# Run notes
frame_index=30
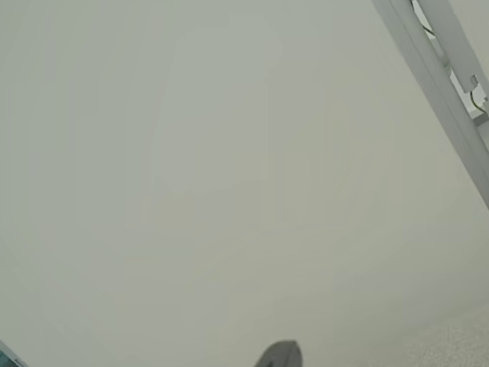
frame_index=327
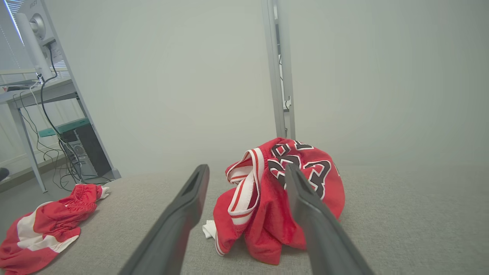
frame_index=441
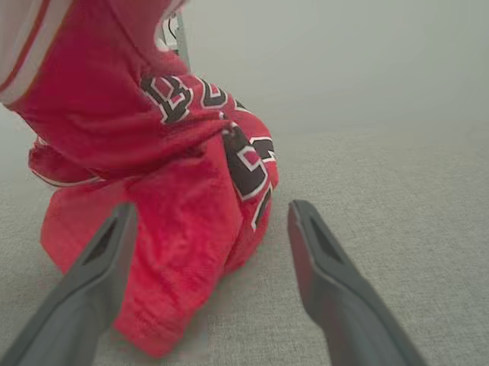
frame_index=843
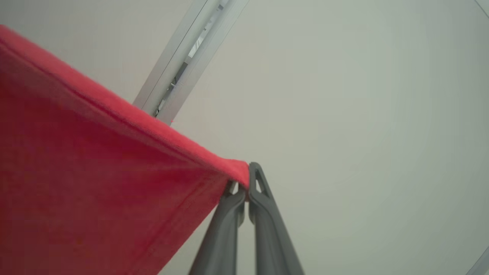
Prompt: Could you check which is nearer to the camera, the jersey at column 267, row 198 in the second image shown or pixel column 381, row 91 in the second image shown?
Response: the jersey at column 267, row 198 in the second image shown

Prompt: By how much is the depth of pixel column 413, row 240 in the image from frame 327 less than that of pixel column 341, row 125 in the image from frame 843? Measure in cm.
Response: 15.2 cm

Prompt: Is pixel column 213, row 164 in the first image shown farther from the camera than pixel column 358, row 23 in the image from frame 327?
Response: yes

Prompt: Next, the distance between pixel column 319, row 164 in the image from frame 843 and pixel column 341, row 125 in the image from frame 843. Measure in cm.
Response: 8.7 cm

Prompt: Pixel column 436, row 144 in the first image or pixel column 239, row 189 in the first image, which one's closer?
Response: pixel column 436, row 144 in the first image

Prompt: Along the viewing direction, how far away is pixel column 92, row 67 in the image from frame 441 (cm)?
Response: 16.1 cm

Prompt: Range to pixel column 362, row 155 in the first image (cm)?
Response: 73.3 cm

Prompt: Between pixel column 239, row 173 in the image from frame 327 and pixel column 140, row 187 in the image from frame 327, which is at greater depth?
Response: pixel column 140, row 187 in the image from frame 327

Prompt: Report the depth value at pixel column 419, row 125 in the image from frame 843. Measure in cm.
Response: 37.3 cm

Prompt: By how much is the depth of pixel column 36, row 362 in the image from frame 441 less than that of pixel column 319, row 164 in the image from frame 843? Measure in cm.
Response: 32.7 cm

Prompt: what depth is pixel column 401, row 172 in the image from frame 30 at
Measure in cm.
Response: 71.6 cm

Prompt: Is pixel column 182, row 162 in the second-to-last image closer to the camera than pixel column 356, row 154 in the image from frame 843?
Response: yes

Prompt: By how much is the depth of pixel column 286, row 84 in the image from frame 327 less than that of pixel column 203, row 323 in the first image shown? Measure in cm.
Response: 28.5 cm

